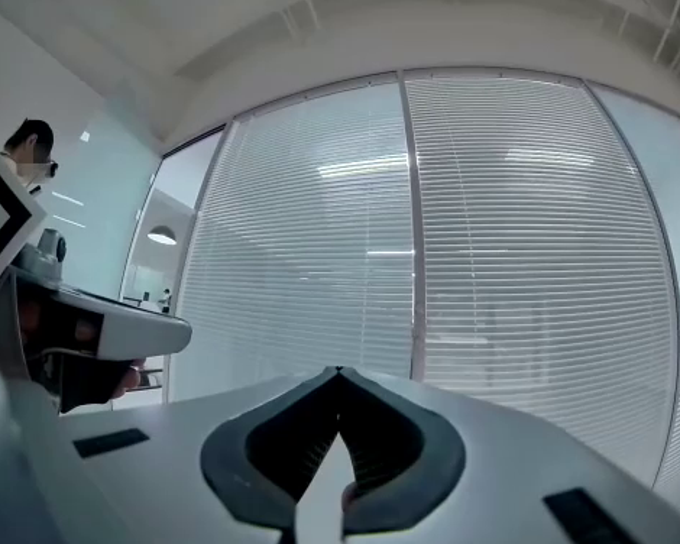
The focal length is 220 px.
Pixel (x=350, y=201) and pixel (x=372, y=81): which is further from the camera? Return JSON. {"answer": "pixel (x=372, y=81)"}
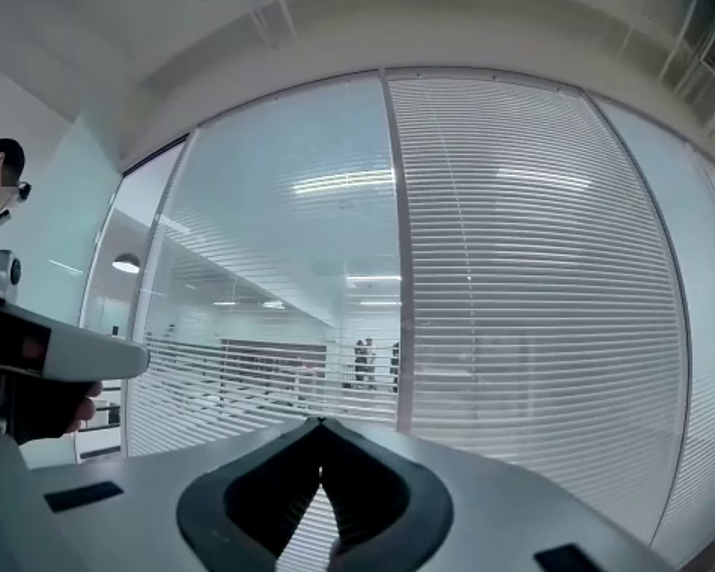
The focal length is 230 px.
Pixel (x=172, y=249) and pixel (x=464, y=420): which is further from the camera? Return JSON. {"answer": "pixel (x=172, y=249)"}
